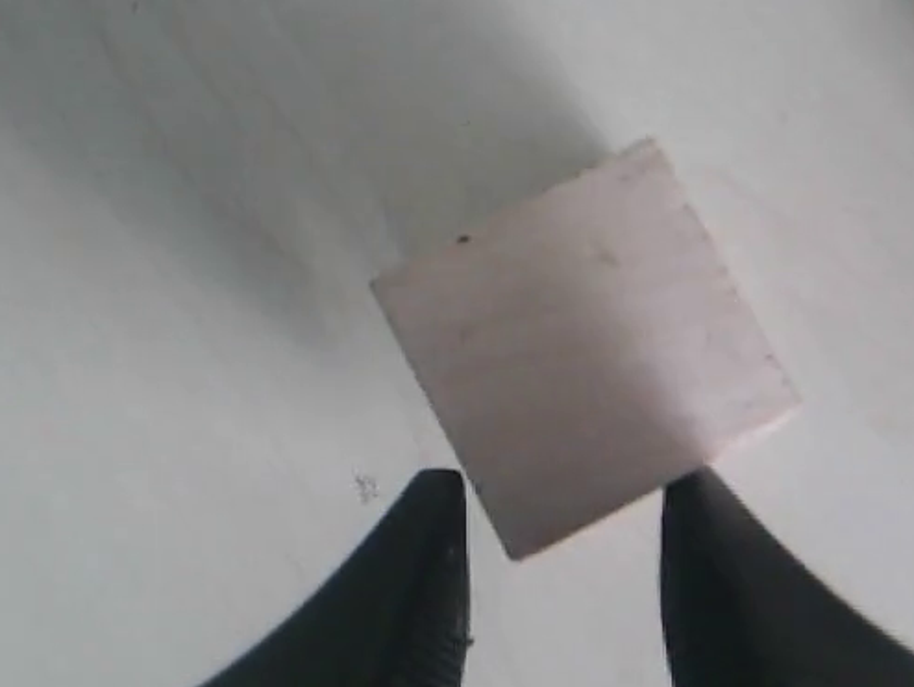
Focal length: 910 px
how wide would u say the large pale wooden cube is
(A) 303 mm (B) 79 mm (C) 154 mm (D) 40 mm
D

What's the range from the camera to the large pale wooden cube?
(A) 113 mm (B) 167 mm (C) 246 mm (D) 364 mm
A

